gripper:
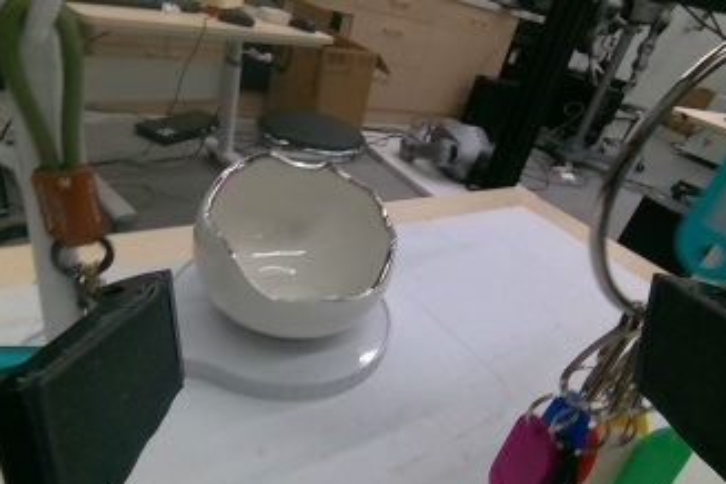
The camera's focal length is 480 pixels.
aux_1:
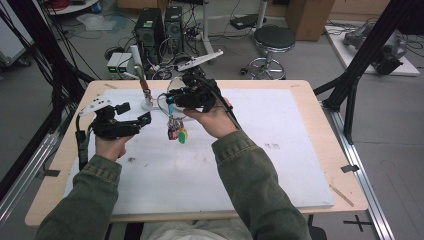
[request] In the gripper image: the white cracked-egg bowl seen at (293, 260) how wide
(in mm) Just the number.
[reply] 128
